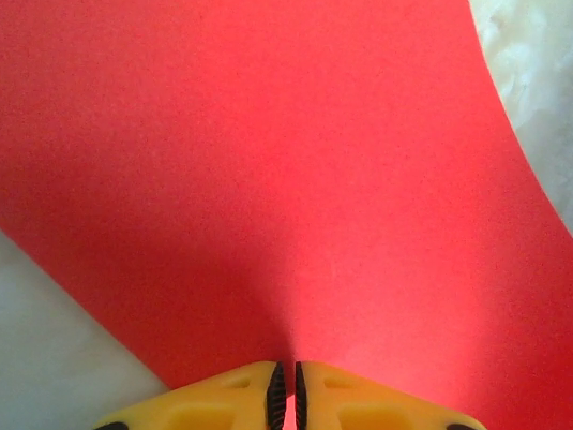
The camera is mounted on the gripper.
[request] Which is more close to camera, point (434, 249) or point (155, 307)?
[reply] point (155, 307)
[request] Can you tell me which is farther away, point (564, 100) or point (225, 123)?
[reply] point (564, 100)
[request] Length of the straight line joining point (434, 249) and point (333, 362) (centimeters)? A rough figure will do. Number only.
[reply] 4
